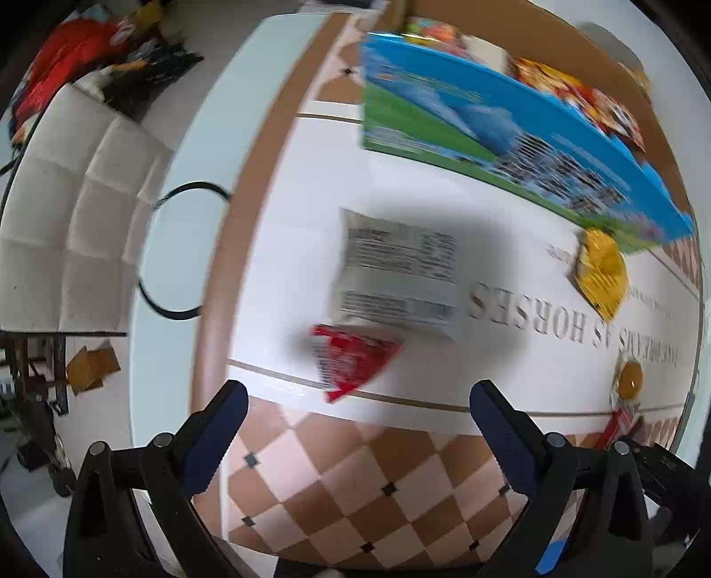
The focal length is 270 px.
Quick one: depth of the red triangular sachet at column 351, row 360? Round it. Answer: Looks like 19 cm.
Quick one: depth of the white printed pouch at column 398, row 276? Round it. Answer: Looks like 20 cm.
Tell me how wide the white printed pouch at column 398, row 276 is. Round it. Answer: It's about 9 cm across.
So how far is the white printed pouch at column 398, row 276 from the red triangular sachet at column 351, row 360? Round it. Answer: Best guess: 7 cm.
